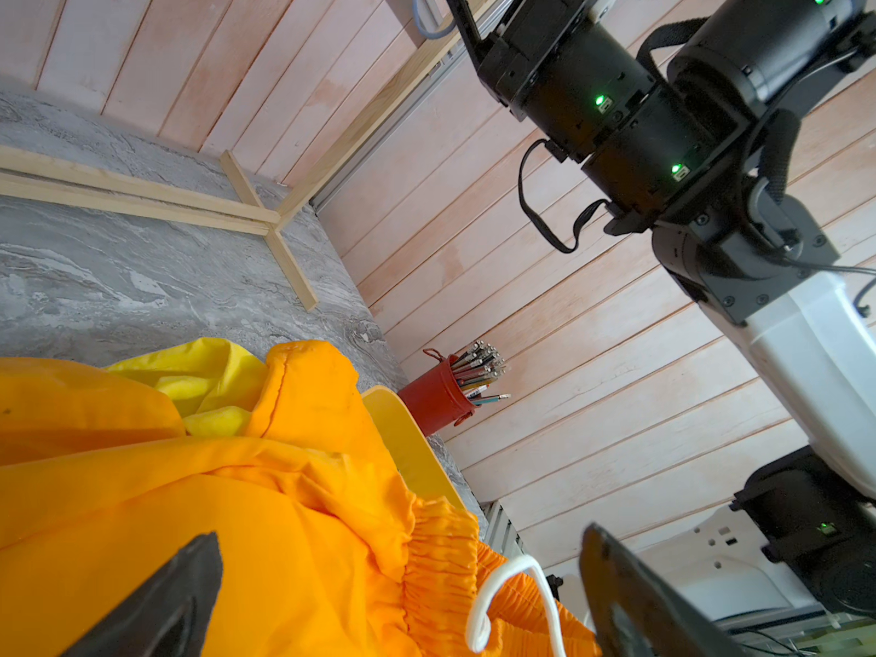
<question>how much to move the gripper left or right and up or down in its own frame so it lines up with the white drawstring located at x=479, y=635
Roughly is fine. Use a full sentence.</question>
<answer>The in-plane displacement from the gripper axis to the white drawstring located at x=479, y=635 amounts to 0.03 m right and 0.09 m down.</answer>
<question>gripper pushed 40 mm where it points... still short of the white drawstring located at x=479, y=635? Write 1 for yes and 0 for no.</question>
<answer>0</answer>
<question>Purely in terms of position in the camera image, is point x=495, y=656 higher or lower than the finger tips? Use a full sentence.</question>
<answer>In the camera image, point x=495, y=656 appears lower than the finger tips.</answer>
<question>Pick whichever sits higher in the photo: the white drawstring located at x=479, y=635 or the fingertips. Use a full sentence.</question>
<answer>The fingertips are higher in the photo.</answer>
